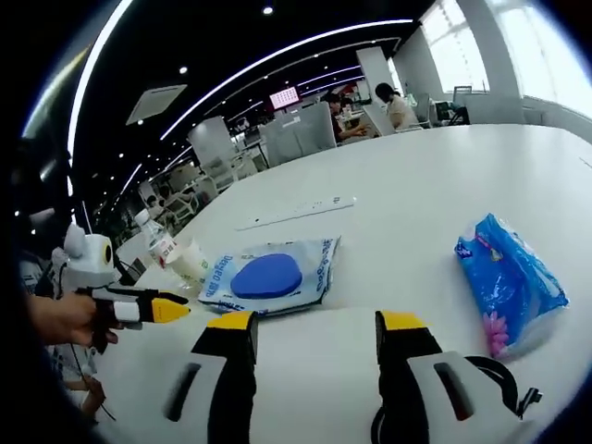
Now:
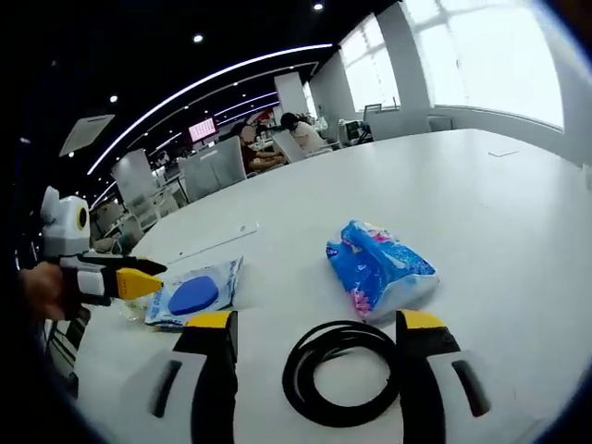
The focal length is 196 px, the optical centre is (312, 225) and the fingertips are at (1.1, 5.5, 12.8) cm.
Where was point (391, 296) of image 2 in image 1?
[534, 330]
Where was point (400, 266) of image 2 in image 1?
[553, 294]
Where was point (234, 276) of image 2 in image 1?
[329, 262]
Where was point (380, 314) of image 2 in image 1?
[516, 350]
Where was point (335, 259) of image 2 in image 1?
[468, 263]
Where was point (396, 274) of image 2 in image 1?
[548, 303]
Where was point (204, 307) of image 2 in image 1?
[279, 296]
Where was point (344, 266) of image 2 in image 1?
[479, 275]
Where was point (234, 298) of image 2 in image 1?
[326, 293]
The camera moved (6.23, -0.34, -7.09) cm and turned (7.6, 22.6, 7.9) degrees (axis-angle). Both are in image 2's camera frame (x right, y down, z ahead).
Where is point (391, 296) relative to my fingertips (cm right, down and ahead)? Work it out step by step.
Same point in image 1: (534, 330)
Lens distortion: too large to triangulate
Estimated depth ~ 17.2 cm
Right of the camera ~ 7.7 cm
Down from the camera ~ 6.9 cm
From the fingertips = (right, down, depth) - fingertips = (7.7, 6.9, 17.2) - (1.1, 5.5, 12.8) = (6.6, 1.4, 4.4) cm
Would closing now pinch that exact spot? no
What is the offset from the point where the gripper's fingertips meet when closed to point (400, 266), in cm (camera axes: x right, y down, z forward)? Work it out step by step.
Same point in image 1: (553, 294)
Lens distortion: too large to triangulate
Estimated depth ~ 17.7 cm
Right of the camera ~ 8.7 cm
Down from the camera ~ 4.1 cm
From the fingertips = (right, down, depth) - fingertips = (8.7, 4.1, 17.7) - (1.1, 5.5, 12.8) = (7.6, -1.4, 4.9) cm
Would closing now pinch that exact spot? no
